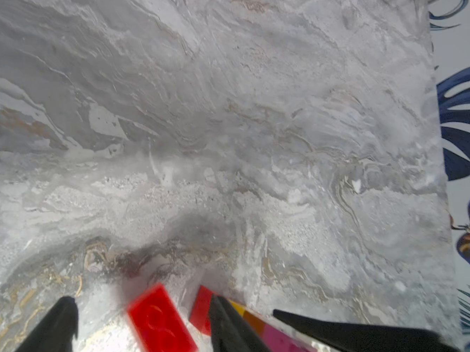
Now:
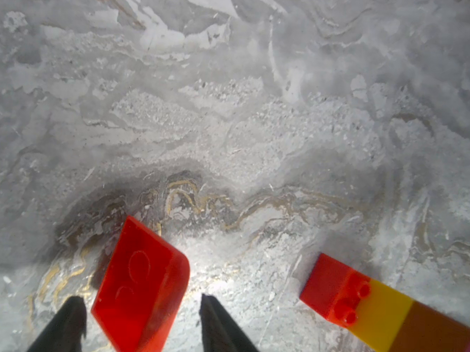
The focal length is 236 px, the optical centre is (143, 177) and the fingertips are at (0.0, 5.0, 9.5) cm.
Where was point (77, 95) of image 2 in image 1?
[20, 192]
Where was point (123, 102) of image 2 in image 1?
[53, 194]
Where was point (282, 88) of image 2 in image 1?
[160, 178]
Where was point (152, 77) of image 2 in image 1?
[73, 178]
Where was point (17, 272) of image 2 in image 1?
out of view
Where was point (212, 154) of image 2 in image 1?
[116, 224]
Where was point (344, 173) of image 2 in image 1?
[208, 229]
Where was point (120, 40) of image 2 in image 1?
[51, 156]
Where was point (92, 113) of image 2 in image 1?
[31, 203]
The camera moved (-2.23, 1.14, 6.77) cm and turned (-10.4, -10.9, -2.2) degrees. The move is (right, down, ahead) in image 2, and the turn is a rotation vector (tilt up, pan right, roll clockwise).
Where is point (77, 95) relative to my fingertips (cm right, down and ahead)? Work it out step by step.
Match in image 1: (20, 192)
Lens distortion: small, but non-square pixels can throw off triangulation
Estimated depth ≈ 10.8 cm
Right of the camera ≈ -3.0 cm
Down from the camera ≈ -3.5 cm
From the fingertips = (right, down, depth) - fingertips = (-3.0, -3.5, 10.8) - (0.0, 5.0, 9.5) = (-3.0, -8.5, 1.3) cm
Would closing now pinch that exact spot? no
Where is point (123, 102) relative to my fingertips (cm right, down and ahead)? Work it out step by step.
Match in image 1: (53, 194)
Lens distortion: small, but non-square pixels can throw off triangulation
Estimated depth ≈ 11.3 cm
Right of the camera ≈ -1.0 cm
Down from the camera ≈ -3.3 cm
From the fingertips = (right, down, depth) - fingertips = (-1.0, -3.3, 11.3) - (0.0, 5.0, 9.5) = (-1.0, -8.3, 1.8) cm
Would closing now pinch that exact spot? no
